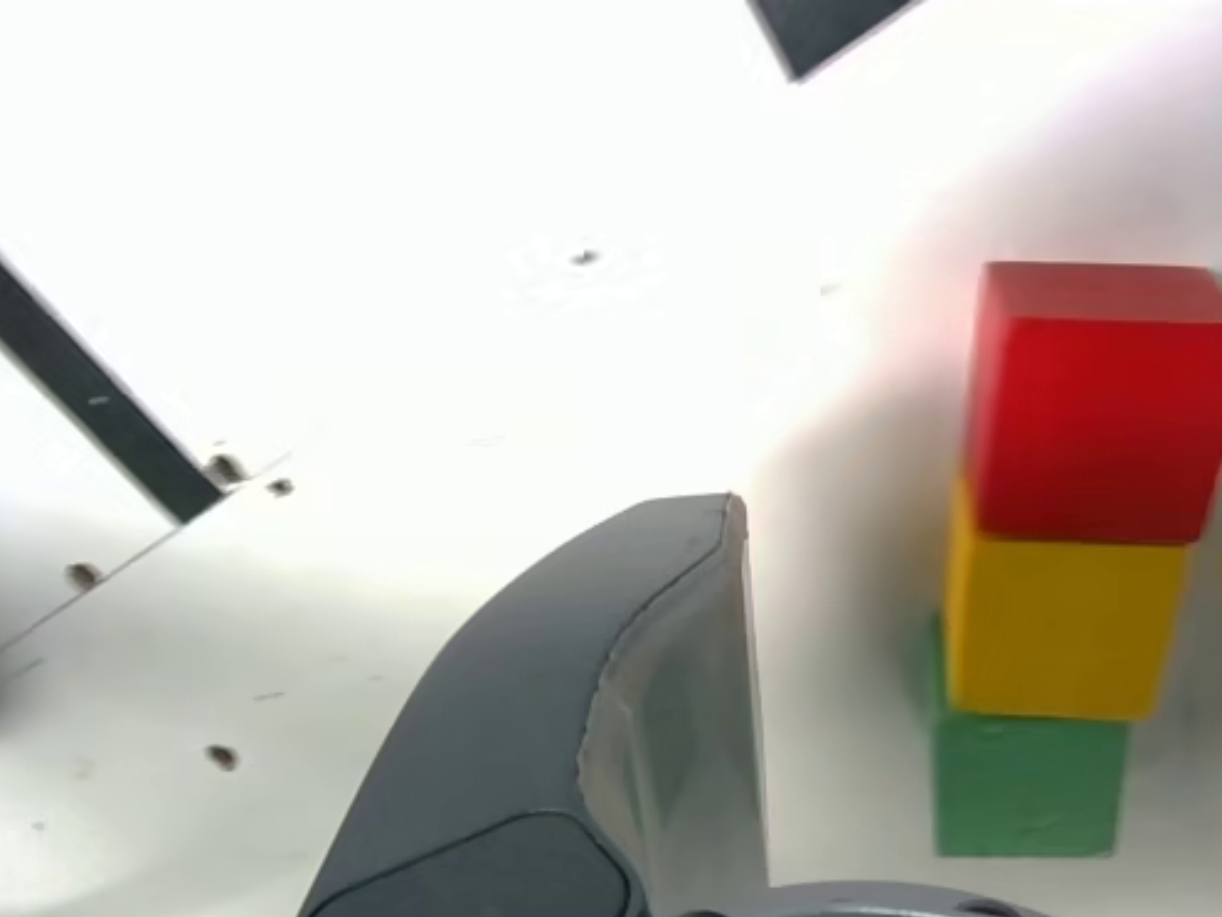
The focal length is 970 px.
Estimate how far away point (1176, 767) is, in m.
0.246
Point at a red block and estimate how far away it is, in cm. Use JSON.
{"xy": [1112, 368], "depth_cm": 15.5}
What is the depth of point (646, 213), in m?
0.191
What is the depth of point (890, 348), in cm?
19.9
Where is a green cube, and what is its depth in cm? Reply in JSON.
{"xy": [1023, 787], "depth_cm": 20.8}
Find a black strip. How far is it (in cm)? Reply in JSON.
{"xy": [55, 368], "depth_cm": 22.9}
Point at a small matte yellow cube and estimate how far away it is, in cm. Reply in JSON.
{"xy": [1055, 627], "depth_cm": 18.2}
